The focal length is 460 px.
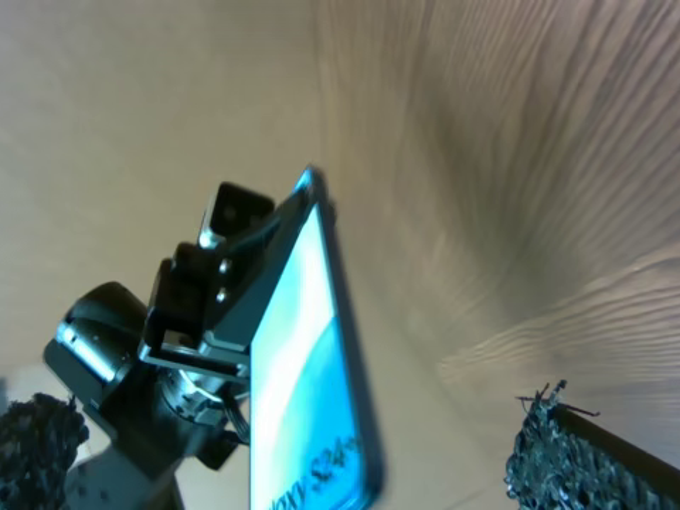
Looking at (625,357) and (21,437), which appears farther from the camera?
(625,357)

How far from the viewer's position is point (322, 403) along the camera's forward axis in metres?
0.143

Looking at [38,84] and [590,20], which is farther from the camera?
[38,84]

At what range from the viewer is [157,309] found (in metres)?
0.230

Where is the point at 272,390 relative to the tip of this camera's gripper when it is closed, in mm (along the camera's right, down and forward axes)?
(-19, 20, 88)

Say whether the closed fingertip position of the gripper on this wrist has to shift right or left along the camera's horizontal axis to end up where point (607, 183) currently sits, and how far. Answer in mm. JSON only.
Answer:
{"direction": "right", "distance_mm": 154}

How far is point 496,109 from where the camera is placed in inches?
12.31

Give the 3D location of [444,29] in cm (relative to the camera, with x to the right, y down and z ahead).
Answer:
(6.9, -15.2, 31.3)

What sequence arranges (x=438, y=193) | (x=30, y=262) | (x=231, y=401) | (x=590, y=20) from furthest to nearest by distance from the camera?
(x=30, y=262), (x=438, y=193), (x=231, y=401), (x=590, y=20)

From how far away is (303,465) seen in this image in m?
0.141

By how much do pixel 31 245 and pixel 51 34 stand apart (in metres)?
0.301

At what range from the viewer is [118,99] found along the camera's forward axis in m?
0.440

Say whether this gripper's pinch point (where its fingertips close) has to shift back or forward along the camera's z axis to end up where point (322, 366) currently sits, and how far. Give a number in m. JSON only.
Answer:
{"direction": "forward", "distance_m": 0.056}

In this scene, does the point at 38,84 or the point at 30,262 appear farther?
the point at 30,262

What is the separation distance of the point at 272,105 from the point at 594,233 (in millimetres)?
418

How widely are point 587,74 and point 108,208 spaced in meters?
0.540

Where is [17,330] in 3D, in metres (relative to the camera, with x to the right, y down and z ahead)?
(-0.514, 0.121, 0.689)

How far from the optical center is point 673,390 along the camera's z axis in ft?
1.023

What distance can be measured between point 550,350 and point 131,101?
47.2cm

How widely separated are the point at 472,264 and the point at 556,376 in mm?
129

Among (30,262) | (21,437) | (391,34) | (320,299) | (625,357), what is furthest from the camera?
(30,262)

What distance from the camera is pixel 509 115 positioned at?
30.4 centimetres

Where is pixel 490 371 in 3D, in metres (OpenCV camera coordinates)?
(0.193, 0.151, 0.611)

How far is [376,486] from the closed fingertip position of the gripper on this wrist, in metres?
0.037

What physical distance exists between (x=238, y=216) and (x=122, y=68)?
0.763ft

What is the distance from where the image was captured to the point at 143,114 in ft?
1.558

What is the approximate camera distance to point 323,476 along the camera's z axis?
12.9 cm
